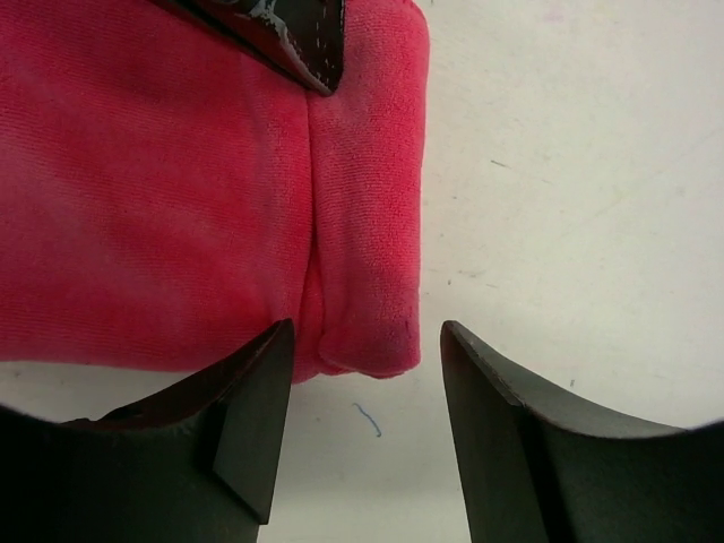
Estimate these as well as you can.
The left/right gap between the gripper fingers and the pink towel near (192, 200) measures 0.063m left.
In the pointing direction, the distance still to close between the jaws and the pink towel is 0.043m.
